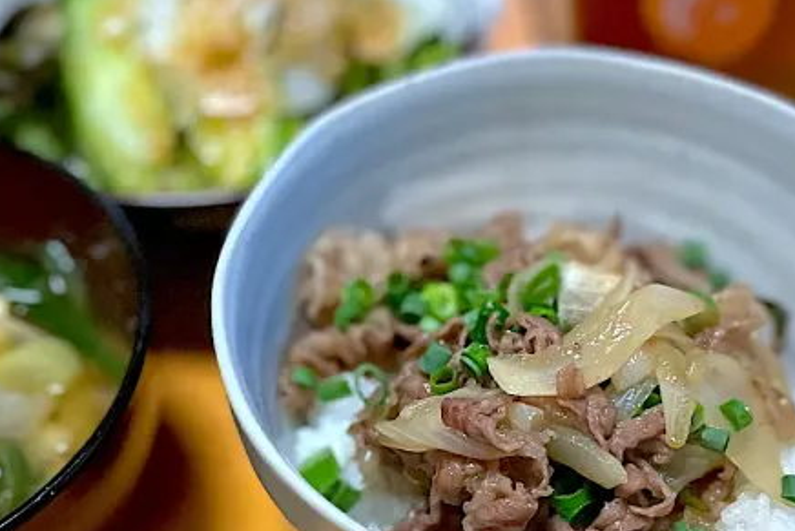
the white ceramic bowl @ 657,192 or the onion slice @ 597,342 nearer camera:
The onion slice
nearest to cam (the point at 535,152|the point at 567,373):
The point at 567,373
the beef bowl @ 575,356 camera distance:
31.1 cm
